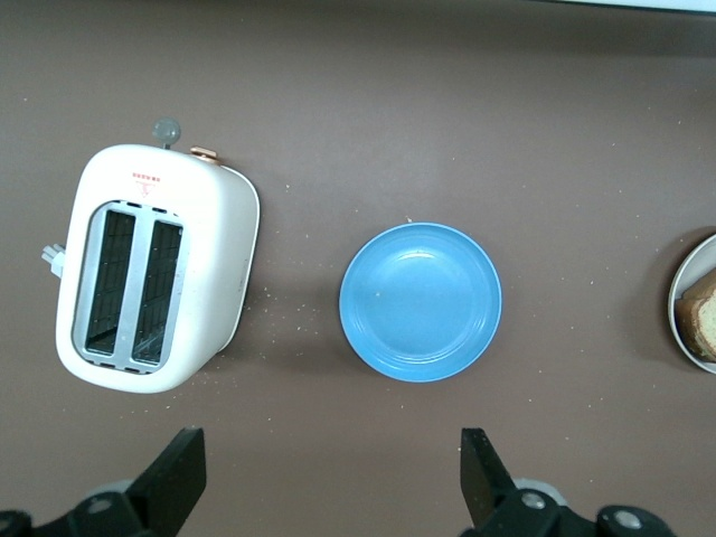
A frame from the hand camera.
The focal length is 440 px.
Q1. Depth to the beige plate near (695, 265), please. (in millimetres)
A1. Around 554 mm.

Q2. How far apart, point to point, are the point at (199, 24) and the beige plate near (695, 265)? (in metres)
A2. Straight line: 0.683 m.

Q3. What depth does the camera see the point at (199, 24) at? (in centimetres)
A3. Maybe 50.3 cm.

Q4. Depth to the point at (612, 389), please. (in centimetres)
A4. About 57.9 cm from the camera.

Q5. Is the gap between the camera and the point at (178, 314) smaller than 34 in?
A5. Yes.

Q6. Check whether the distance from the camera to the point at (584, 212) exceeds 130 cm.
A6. No.

